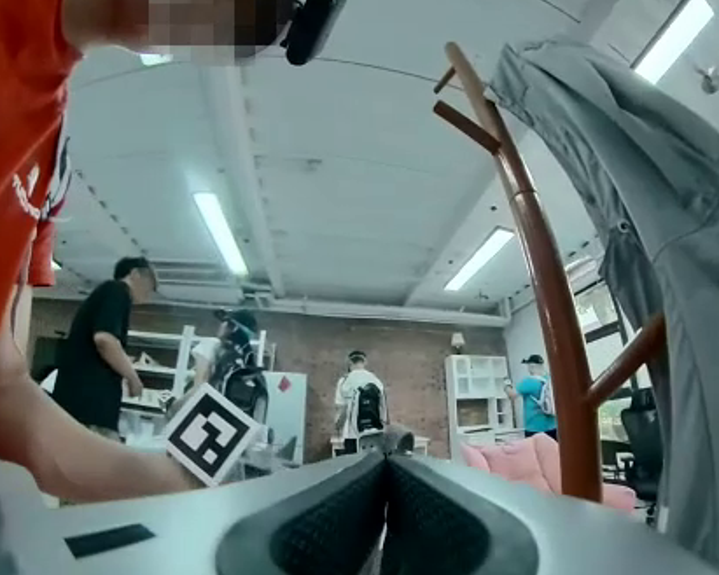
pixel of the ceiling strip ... (224, 235)
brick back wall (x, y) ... (408, 364)
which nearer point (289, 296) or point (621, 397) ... point (621, 397)
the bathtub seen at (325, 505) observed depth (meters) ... Not in frame
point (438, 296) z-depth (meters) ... 3.93
